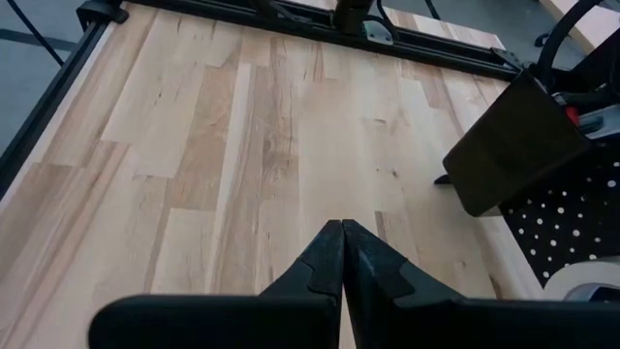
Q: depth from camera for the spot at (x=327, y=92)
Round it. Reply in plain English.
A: From where the picture was taken, the spot at (x=327, y=92) is about 47 centimetres away.
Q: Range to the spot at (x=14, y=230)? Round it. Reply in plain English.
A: The spot at (x=14, y=230) is at a depth of 27 centimetres.
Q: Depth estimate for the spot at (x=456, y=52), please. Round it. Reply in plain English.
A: The camera is separated from the spot at (x=456, y=52) by 63 centimetres.
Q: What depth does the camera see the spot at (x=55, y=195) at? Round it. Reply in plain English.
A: From the viewpoint of this photo, the spot at (x=55, y=195) is 29 centimetres away.
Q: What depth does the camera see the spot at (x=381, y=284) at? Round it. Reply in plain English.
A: The camera is separated from the spot at (x=381, y=284) by 6 centimetres.
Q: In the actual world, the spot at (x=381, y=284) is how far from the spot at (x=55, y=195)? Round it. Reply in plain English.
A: A string stretched from the spot at (x=381, y=284) to the spot at (x=55, y=195) would measure 34 centimetres.
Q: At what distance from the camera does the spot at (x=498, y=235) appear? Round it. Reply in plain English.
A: In camera coordinates, the spot at (x=498, y=235) has a depth of 40 centimetres.
